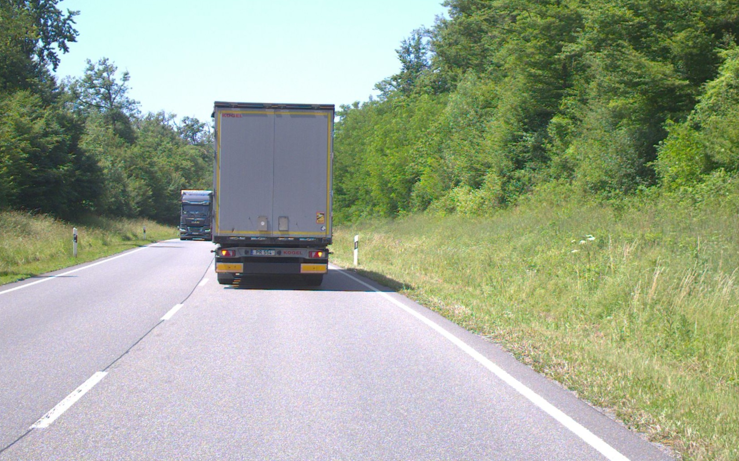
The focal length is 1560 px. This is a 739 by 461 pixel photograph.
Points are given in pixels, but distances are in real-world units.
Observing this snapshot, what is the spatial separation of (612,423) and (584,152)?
4826cm

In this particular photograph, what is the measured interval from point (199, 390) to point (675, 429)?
4557 millimetres

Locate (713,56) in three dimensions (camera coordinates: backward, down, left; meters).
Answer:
(-40.91, -4.53, -9.00)

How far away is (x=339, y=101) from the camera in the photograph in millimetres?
32427

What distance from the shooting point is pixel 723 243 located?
28936mm

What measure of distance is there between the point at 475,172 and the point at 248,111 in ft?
137

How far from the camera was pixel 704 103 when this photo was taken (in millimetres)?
45617

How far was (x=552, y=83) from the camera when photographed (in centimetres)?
6548

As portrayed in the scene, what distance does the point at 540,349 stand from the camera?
17949 mm

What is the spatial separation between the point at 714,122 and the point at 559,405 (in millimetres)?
26605

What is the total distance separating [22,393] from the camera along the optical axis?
13553mm

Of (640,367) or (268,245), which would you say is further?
(268,245)

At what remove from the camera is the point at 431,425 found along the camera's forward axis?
37.9 ft

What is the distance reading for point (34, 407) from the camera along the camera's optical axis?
12511 mm

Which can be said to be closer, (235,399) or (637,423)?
(637,423)

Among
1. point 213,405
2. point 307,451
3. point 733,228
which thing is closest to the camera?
point 307,451

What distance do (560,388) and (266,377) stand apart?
2810 mm

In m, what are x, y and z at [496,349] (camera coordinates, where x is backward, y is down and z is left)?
(-18.53, 1.41, -1.51)

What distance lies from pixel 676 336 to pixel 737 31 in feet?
85.6

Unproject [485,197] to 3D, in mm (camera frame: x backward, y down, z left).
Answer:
(-71566, -1511, -5339)

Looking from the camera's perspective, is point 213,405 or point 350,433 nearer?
point 350,433

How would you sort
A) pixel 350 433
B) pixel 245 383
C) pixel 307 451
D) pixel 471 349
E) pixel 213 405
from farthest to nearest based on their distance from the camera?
pixel 471 349 → pixel 245 383 → pixel 213 405 → pixel 350 433 → pixel 307 451

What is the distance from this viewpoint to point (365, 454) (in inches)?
401
